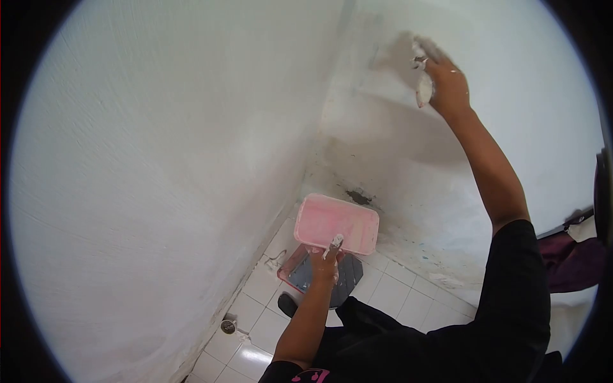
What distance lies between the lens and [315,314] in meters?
0.353

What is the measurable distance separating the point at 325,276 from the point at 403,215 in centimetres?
56.5

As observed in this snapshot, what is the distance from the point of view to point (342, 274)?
81.9 centimetres

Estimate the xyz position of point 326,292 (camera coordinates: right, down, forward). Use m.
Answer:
(0.035, 0.200, 0.382)

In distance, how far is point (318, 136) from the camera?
0.676 meters

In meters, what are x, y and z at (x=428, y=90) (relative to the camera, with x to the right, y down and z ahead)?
(0.165, -0.149, 0.206)

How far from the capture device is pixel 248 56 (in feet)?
0.941

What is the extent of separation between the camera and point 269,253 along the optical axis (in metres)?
1.221

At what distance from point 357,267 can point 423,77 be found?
0.809 metres

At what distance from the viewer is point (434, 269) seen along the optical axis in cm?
107.9

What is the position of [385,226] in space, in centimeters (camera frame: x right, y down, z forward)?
(40.0, 15.2, 97.7)

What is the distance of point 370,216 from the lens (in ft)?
1.531

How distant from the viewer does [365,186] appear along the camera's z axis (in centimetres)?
77.8

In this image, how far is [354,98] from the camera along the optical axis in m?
0.463
